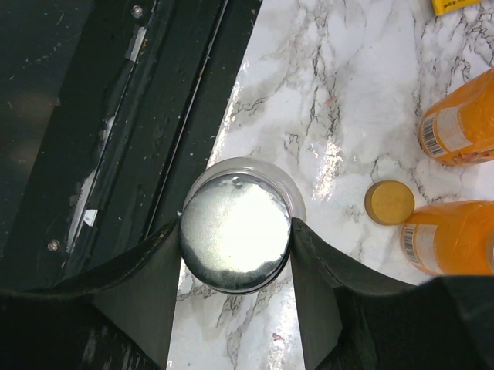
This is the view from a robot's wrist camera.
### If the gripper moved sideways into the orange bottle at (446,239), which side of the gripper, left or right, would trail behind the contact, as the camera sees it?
Left

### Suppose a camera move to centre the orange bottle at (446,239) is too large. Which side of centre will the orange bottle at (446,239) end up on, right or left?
Left

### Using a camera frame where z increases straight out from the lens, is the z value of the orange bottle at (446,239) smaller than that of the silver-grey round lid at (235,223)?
No

